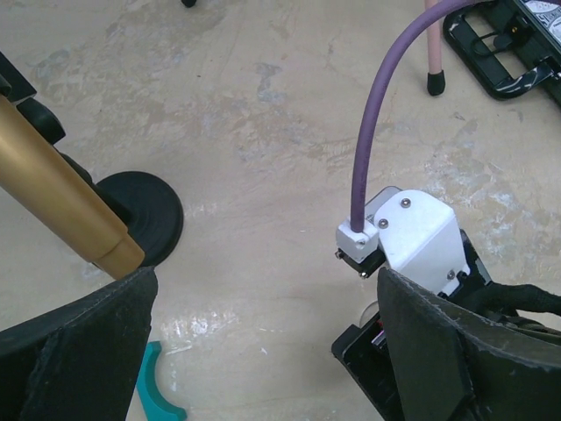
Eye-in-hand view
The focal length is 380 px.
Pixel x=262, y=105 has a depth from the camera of 43.9cm.
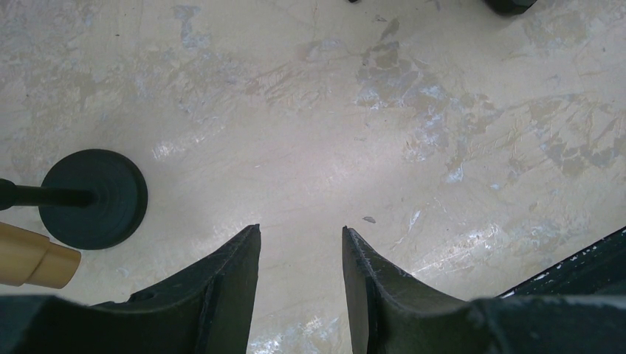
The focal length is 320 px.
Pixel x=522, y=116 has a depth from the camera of 37.1cm.
